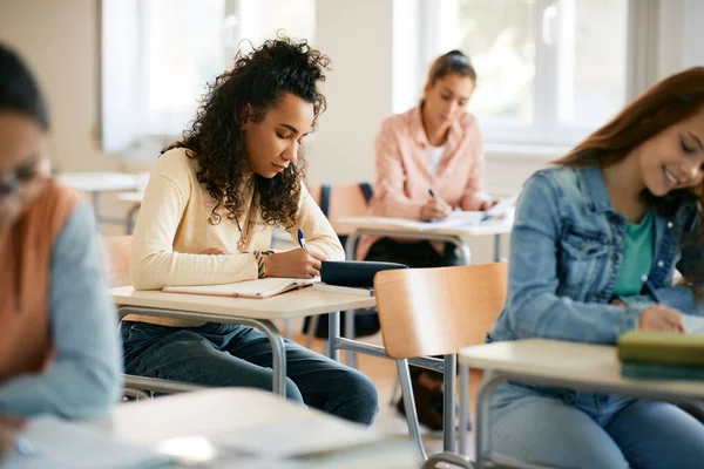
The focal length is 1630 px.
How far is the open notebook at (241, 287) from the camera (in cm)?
336.5
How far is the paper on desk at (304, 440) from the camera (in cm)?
216.1
